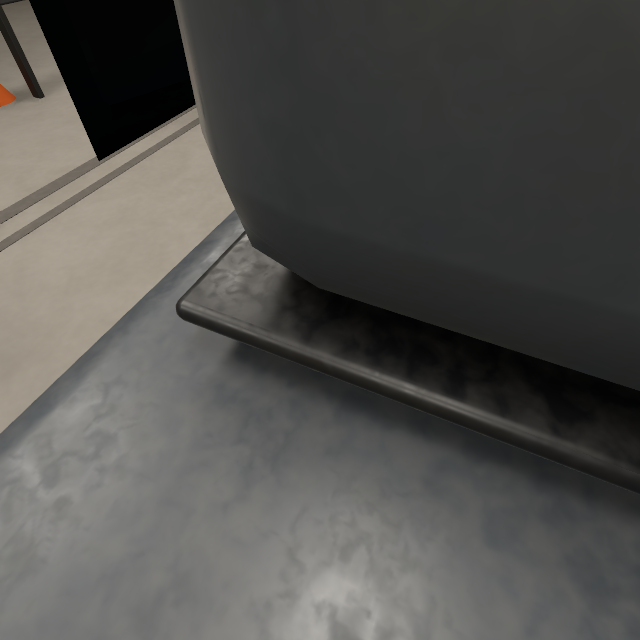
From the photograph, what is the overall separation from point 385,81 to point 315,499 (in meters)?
0.458

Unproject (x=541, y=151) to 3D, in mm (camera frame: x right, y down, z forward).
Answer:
(134, -102, 237)

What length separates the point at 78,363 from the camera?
64.8cm

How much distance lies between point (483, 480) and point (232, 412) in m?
0.359

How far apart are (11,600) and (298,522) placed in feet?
1.052

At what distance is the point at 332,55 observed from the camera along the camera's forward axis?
247 millimetres

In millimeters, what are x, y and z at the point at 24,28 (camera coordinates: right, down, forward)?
(-4111, -4056, 5429)

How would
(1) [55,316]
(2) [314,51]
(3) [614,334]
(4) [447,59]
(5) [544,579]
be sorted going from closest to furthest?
(4) [447,59] → (2) [314,51] → (3) [614,334] → (5) [544,579] → (1) [55,316]

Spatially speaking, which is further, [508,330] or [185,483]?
[185,483]

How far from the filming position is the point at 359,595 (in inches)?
17.04

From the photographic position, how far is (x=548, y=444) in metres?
0.441

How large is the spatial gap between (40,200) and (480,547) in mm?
3188

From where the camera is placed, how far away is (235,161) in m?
0.366

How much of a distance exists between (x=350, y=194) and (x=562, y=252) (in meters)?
0.160

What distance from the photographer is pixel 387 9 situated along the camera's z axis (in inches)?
8.64

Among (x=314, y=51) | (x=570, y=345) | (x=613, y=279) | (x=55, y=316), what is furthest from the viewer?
(x=55, y=316)

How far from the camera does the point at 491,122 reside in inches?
9.32

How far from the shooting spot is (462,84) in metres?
0.229

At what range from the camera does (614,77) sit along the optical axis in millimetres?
200

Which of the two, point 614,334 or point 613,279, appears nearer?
point 613,279

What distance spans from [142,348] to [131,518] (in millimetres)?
269

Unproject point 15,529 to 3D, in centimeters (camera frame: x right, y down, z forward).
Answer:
(-36.9, 25.4, 47.3)

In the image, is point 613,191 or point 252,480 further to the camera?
point 252,480
